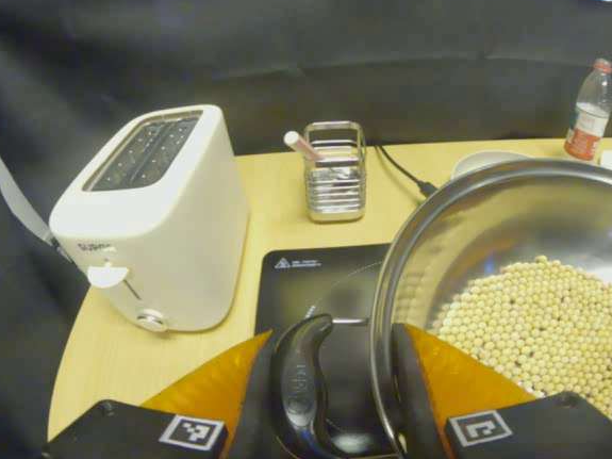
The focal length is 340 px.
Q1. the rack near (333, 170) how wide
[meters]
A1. To fit around the rack near (333, 170), the fingers should spread 0.078 m.

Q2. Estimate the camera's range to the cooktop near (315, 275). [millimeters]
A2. Along the camera's viewing axis, the cooktop near (315, 275) is 314 mm out.

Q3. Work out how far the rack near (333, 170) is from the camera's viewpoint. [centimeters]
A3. The z-distance from the camera to the rack near (333, 170) is 44.2 cm.

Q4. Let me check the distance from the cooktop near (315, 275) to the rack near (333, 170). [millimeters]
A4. Straight-line distance, the cooktop near (315, 275) to the rack near (333, 170): 175 mm.

